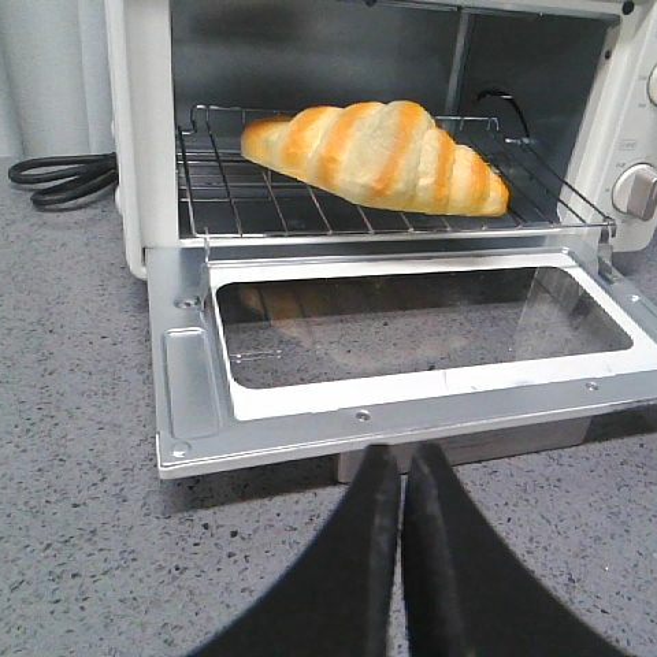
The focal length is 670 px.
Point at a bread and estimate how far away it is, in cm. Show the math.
Location: (375, 153)
Edge pixels: (241, 139), (486, 164)
Size in the image = √((486 - 241)² + (164 - 139)²) = 246 px
Real size ≈ 13.8 cm
Depth = focal length × real size / size in the image = 670 × 13.8 / 246 = 37.6 cm
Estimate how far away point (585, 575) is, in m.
0.28
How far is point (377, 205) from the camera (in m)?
0.36
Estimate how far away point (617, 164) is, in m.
0.44
